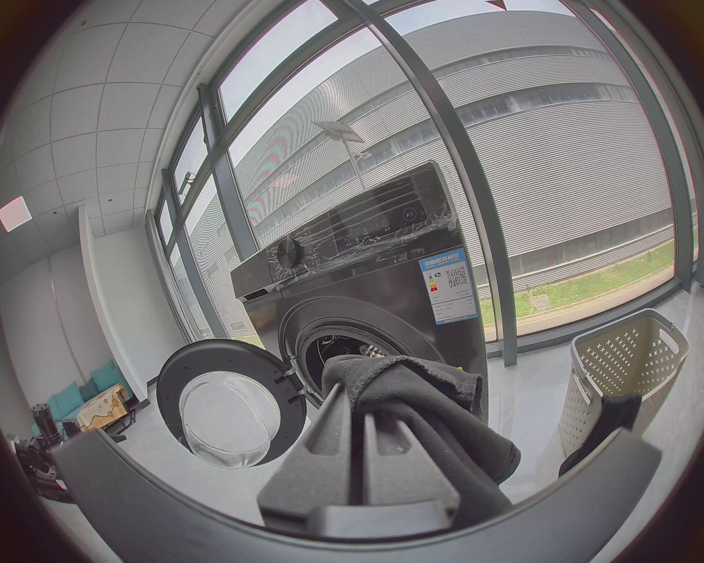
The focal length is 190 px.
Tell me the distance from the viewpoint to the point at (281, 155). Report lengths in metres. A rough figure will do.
About 1.06 m.
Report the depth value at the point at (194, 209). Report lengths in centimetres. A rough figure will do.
177 cm from the camera.
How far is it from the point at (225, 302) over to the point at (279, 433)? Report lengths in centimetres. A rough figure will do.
191 cm
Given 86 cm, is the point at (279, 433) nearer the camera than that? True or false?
true
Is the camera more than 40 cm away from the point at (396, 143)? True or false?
true
